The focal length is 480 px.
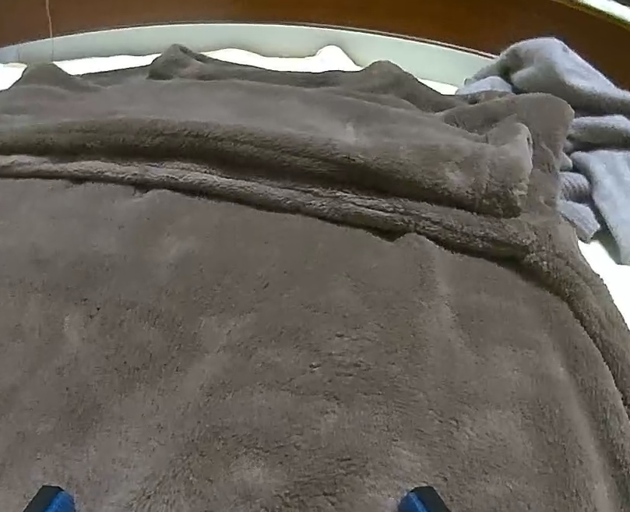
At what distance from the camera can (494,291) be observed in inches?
7.36

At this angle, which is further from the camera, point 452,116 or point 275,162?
point 452,116

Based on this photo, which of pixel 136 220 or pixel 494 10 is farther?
pixel 494 10

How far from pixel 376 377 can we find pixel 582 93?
0.323 m

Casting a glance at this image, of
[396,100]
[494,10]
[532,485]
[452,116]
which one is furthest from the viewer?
[494,10]

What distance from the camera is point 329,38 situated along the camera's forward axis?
0.583 m

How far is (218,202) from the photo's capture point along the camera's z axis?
0.229 m

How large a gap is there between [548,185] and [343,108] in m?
0.138

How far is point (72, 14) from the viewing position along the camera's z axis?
621 millimetres

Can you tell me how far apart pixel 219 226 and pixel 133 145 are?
0.243 ft

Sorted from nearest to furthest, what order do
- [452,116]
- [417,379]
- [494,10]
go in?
[417,379], [452,116], [494,10]

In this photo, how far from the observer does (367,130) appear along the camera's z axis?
0.939 feet

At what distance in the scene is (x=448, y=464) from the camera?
12.0cm

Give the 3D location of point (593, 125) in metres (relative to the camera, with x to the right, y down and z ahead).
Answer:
(0.204, -0.104, 0.304)

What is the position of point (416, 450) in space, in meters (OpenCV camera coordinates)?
(0.029, 0.052, 0.124)

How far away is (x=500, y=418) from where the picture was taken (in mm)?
135

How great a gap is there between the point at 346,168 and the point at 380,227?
0.030 m

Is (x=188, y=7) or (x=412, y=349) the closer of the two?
(x=412, y=349)

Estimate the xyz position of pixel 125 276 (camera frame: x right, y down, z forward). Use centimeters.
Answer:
(-7.3, 0.6, 17.7)

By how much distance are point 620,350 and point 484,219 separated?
0.083 m

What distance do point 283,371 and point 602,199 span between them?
9.90 inches

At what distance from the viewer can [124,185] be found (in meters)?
0.241

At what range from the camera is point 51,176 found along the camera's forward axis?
25.1 cm
